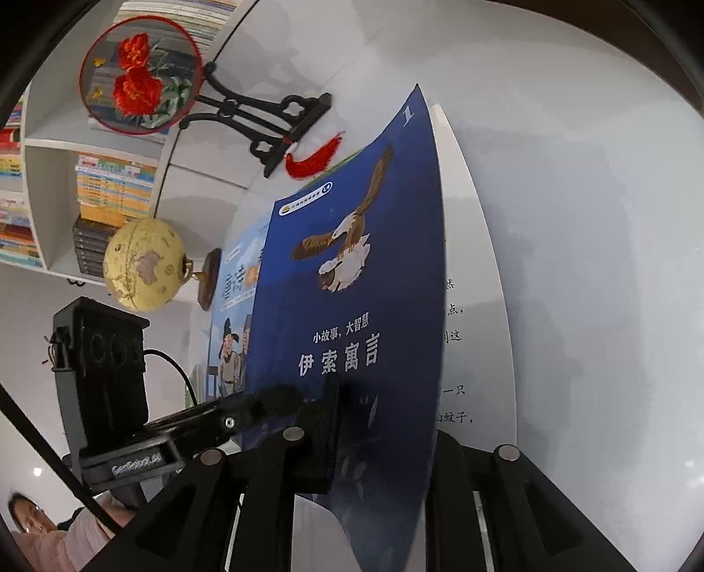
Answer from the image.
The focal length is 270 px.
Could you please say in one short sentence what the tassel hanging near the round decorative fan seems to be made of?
It seems to be made of thread or cord.
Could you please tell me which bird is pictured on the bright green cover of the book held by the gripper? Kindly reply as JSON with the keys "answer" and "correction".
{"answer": "a bird of prey that looks like an eagle, with brown wings and a white head", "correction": "the cover is dark blue, not bright green"}
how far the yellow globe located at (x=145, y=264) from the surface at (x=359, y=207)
My estimate is 17.1 in.
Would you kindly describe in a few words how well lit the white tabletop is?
Well lit, with soft shadows
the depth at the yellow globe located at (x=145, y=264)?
Somewhere near 14.8 in.
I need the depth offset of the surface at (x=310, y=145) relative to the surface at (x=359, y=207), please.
The gap is 4.7 in.
